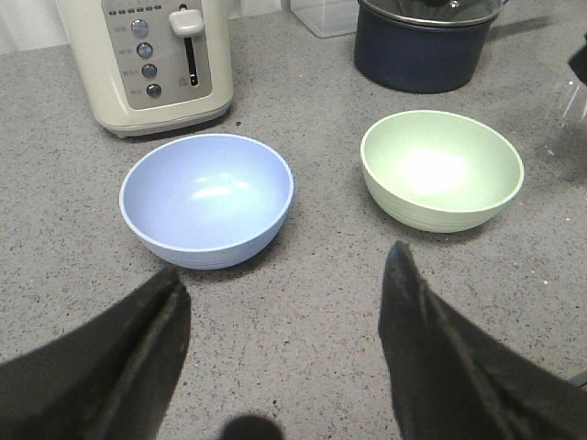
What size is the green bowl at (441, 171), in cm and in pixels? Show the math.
Real span ~ 12.8 cm
Opposite edges: (363, 171), (523, 171)
Span in pixels = 523 - 363 = 160 px
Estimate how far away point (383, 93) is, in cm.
55.1
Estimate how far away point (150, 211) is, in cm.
37.3
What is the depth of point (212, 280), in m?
0.358
